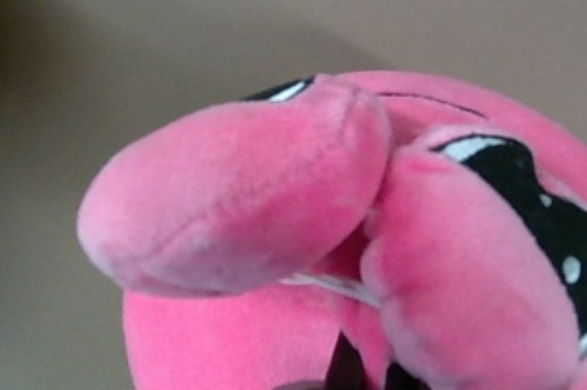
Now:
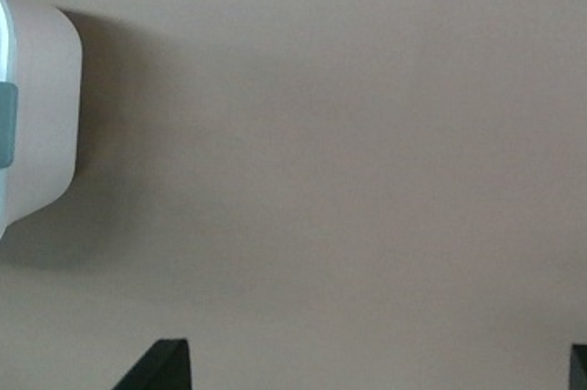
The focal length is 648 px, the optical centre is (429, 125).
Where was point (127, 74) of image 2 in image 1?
[17, 57]
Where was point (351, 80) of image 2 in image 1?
hidden
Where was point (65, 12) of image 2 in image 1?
out of view
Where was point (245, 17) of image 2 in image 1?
[242, 22]
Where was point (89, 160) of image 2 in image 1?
out of view
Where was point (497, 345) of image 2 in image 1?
out of view
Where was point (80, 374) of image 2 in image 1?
out of view
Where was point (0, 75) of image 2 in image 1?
out of view
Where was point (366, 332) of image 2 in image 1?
out of view
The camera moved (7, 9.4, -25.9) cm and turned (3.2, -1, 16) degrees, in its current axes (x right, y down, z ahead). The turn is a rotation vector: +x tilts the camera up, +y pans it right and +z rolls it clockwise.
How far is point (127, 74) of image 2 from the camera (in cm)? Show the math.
Match in image 1: (17, 57)
Lens distortion: small
With the camera's turn undone = (17, 57) rotated by (-3.2, 1, -16) degrees = (35, 207)
Shift in y = 207 - 74 = 133 px
Pixels from centre = 207 - 125 = 82 px
Depth = (focal length × move down - pixels from centre × move ahead) / shift = (648 × 9.4 - 82 × (-25.9)) / 133 = (6091.2 - (-2123.8)) / 133 = 8215 / 133 = 61.8 cm
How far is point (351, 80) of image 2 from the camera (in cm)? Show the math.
Match in image 1: hidden, so can't triangulate
Depth ≈ 59.9 cm
